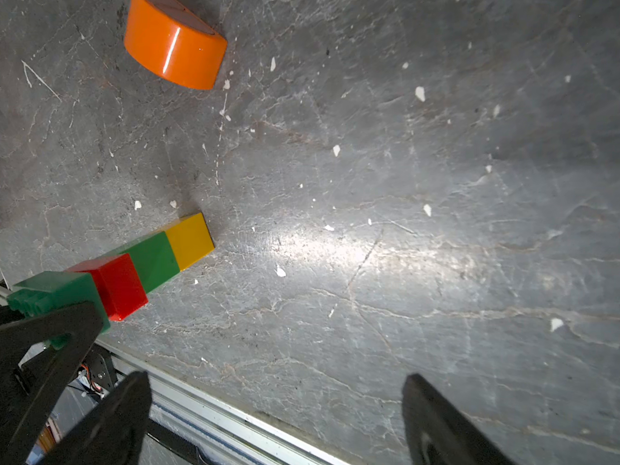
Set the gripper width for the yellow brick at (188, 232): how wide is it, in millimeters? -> 34 mm
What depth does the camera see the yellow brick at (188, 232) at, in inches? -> 9.4 in
